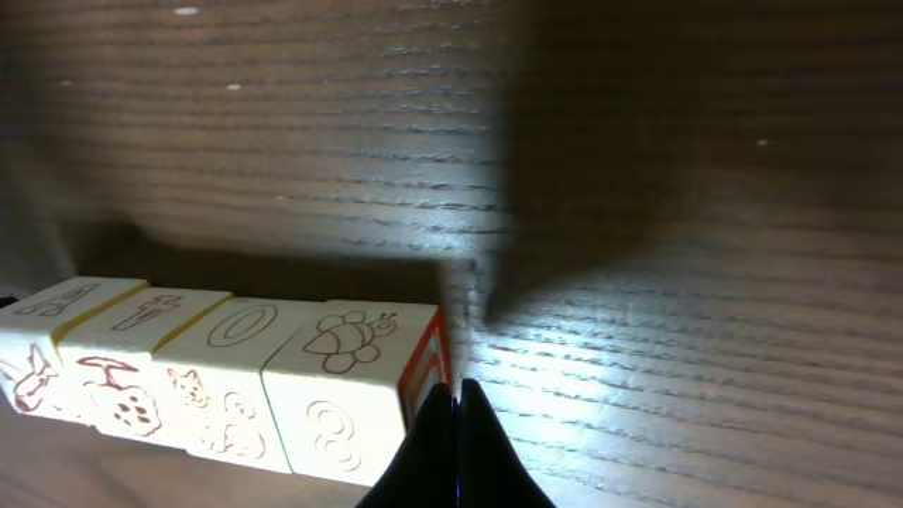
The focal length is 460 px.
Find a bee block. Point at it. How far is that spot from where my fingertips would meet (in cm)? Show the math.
Where the fingertips would meet: at (446, 420), depth ≈ 9.5 cm
Bee block: at (361, 361), depth ≈ 9.2 cm
Ahead = object depth − fingertip depth = 9.2 − 9.5 = -0.3 cm
Right of the fingertips ≈ -1.7 cm
Down from the fingertips ≈ -1.3 cm
Total distance = √(ahead² + right² + down²) = √((-0.3)² + (-1.7)² + (-1.3)²) = 2.2 cm
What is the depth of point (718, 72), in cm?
7.6
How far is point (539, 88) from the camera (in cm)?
8.4
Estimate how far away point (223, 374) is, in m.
0.095
